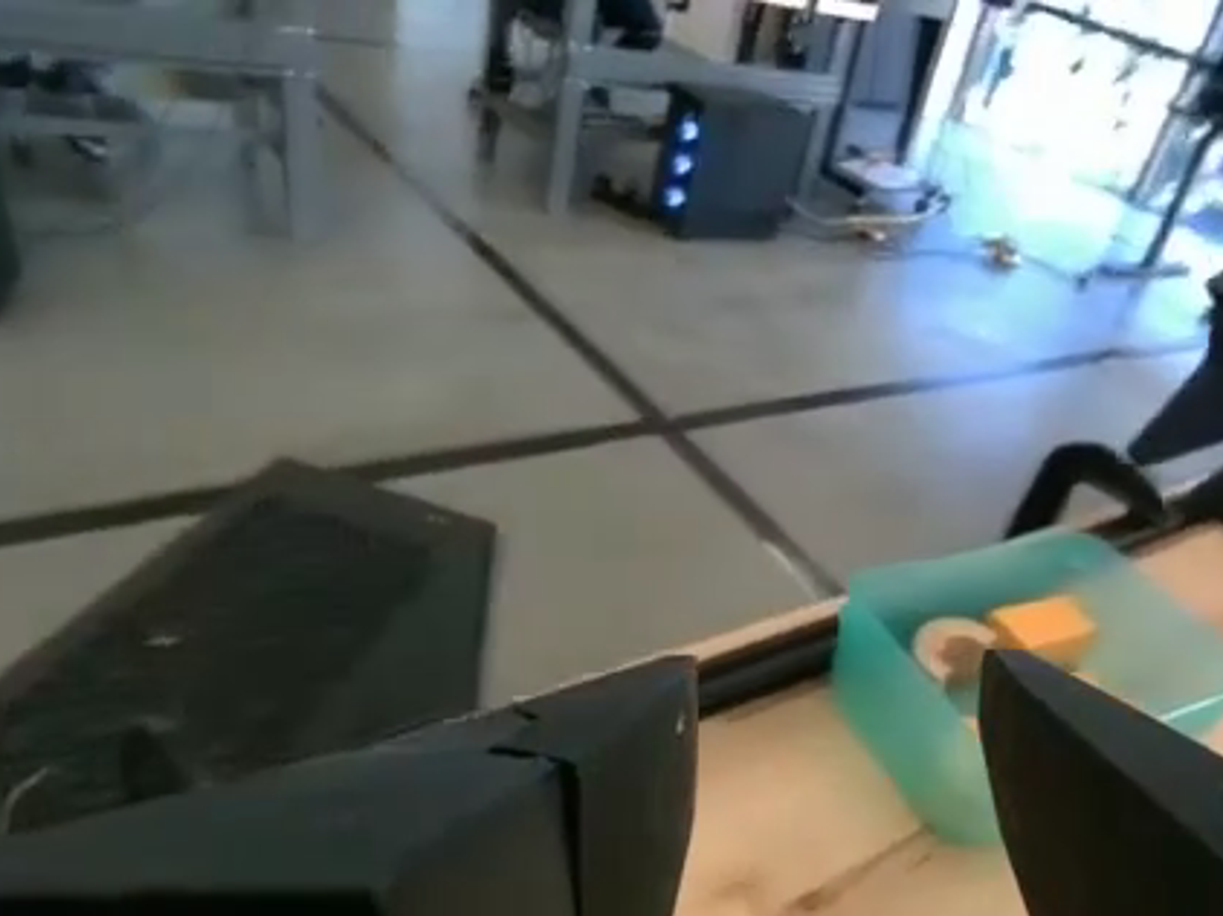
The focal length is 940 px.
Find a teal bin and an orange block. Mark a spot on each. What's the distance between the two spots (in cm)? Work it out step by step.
Teal bin: at (1166, 665), depth ≈ 50.3 cm
Orange block: at (1044, 624), depth ≈ 51.8 cm
Gap across the image ≈ 6.5 cm
Depth gap = 51.8 − 50.3 = 1.5 cm
Distance = √(gap across the image² + depth gap²) = √(6.5² + 1.5²) = 6.7 cm
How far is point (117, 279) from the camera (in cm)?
225.6
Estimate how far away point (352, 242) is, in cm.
273.6
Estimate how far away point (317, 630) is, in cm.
78.4
